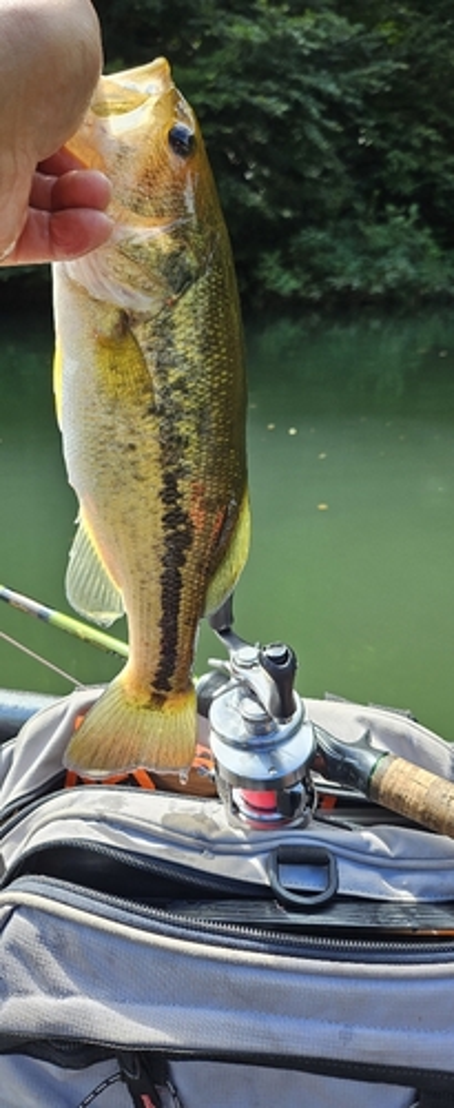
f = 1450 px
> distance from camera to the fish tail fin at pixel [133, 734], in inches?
26.5 inches
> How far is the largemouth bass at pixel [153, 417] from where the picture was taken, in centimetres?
62.2 centimetres
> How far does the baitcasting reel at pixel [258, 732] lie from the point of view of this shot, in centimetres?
68.2 centimetres
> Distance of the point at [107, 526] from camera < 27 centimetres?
Nope
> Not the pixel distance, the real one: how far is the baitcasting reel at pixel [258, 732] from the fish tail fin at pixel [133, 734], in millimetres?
58 millimetres
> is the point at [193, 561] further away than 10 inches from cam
Yep
